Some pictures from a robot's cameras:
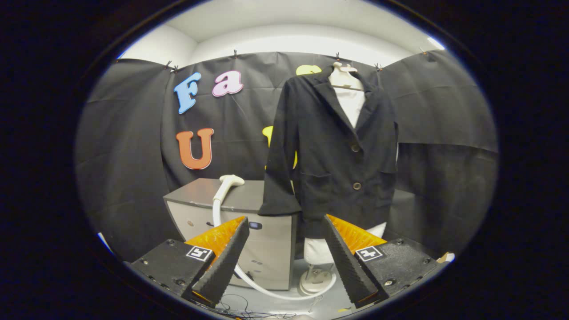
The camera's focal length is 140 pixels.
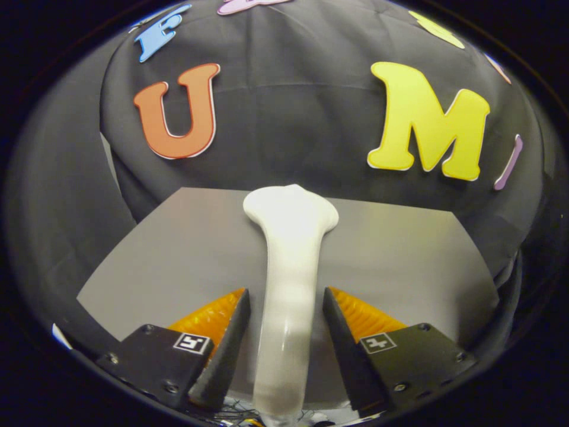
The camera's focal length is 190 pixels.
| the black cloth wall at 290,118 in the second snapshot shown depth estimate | 345 mm |
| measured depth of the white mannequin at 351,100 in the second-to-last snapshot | 397 mm |
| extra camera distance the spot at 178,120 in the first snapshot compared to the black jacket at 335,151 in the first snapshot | 339 mm |
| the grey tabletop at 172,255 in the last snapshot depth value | 160 mm |
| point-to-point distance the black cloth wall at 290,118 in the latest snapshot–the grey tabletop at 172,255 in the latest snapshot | 348 mm |
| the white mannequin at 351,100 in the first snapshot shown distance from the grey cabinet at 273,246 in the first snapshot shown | 646 mm |
